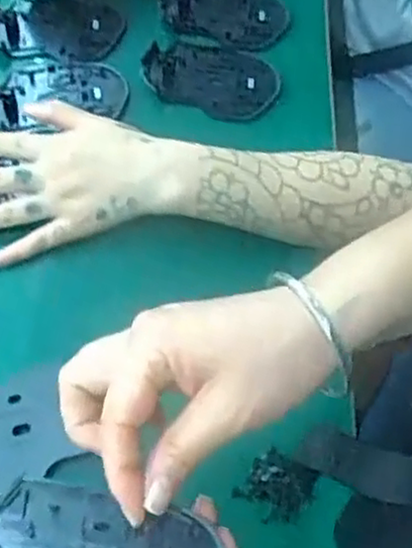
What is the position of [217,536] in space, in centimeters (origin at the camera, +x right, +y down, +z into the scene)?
(0.5, 11.1, 31.1)

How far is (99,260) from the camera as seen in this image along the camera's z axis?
54.1 cm

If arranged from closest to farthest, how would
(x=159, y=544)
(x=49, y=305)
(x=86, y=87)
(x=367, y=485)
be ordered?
(x=159, y=544), (x=367, y=485), (x=49, y=305), (x=86, y=87)

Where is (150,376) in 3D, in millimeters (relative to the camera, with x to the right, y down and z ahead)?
(-22, 41, 294)

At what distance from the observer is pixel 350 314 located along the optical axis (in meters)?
0.305

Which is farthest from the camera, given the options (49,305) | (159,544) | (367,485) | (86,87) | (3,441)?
(86,87)

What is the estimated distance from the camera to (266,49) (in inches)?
25.85

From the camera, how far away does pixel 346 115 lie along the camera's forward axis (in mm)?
842

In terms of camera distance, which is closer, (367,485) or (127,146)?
(367,485)

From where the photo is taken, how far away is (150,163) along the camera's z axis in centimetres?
53.7

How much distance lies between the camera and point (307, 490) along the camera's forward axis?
1.623 ft

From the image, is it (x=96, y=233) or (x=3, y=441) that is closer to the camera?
(x=3, y=441)

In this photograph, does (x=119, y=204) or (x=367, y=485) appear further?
(x=119, y=204)

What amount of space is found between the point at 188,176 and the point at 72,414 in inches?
10.17

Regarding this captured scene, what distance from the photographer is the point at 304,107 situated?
630mm

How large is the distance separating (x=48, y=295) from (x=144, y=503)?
0.858 feet

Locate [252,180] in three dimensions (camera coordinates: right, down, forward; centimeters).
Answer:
(3.5, -7.0, 54.1)

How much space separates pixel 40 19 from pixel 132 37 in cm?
8.3

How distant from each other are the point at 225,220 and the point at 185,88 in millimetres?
144

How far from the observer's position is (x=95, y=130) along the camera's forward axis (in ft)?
1.779

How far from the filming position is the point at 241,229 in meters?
0.555

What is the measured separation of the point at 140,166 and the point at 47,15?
0.679ft

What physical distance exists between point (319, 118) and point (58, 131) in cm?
22.7
